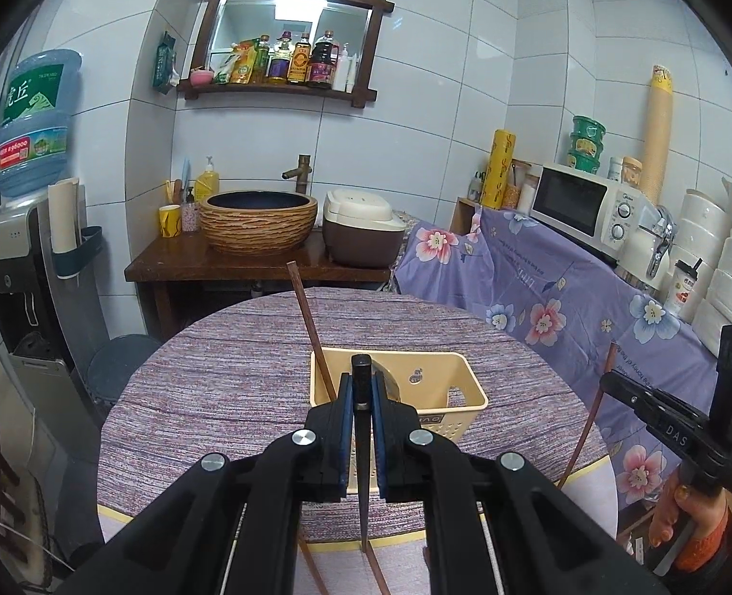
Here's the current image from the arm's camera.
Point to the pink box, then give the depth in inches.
I can't spot any pink box.
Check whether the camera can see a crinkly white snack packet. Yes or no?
no
Quick one: depth of the white microwave?
The depth is 30.0 inches.
What's the camera-distance offset of pixel (506,243) beyond the cream-lidded brown rice cooker seen at (363,232)?
Pixel (506,243) sits 10.6 inches further back.
What depth does the camera see pixel (249,137) at?
Close to 37.5 inches.
Please tell me the depth of pixel (514,440) as seen from the camera.
I'd say 14.0 inches.
Where in the image do you see a dark wooden stand, and how far from the camera (in inches)?
(247,268), 28.9 inches
Locate the purple floral cloth and estimate the distance from the camera (inches).
(554,301), 31.0 inches
